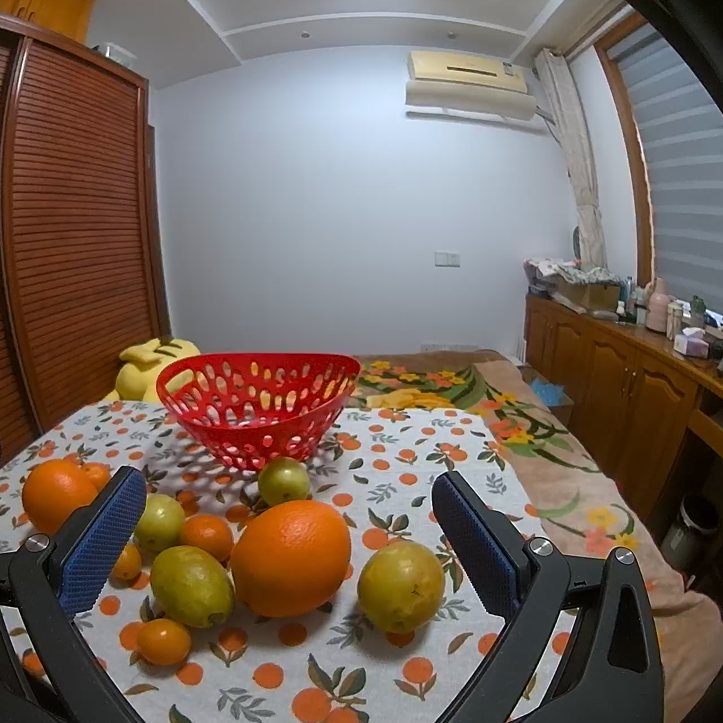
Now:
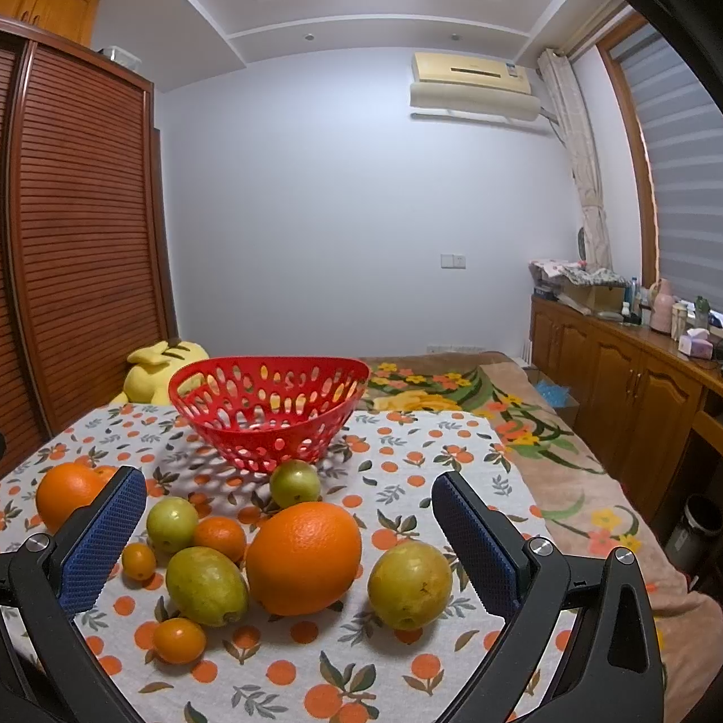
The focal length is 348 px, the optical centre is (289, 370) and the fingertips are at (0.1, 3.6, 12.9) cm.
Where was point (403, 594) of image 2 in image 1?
[394, 596]
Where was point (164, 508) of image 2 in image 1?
[150, 506]
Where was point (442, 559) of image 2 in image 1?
[434, 560]
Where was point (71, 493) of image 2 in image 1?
[57, 490]
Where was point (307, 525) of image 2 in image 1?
[293, 524]
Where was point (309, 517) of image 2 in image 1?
[296, 516]
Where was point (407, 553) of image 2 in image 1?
[398, 553]
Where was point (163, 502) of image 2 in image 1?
[150, 500]
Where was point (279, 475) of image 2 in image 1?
[268, 472]
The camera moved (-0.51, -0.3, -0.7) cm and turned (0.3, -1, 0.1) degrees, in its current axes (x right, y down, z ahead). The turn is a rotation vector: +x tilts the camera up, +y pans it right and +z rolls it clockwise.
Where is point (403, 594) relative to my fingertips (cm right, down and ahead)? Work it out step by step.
In image 1: (394, 596)
Lens distortion: too large to triangulate
Estimated depth: about 17.7 cm
Right of the camera: about 7.2 cm
Down from the camera: about 14.1 cm
From the fingertips = (right, down, depth) - fingertips = (7.2, 14.1, 17.7) - (0.1, 3.6, 12.9) = (7.1, 10.5, 4.8) cm
Would the fingertips close on that exact spot? no
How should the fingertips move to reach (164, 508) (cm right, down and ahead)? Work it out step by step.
In image 1: (150, 506)
Lens distortion: too large to triangulate
Estimated depth: about 27.7 cm
Right of the camera: about -11.1 cm
Down from the camera: about 12.3 cm
From the fingertips = (right, down, depth) - fingertips = (-11.1, 12.3, 27.7) - (0.1, 3.6, 12.9) = (-11.2, 8.7, 14.8) cm
Would the fingertips close on that exact spot? no
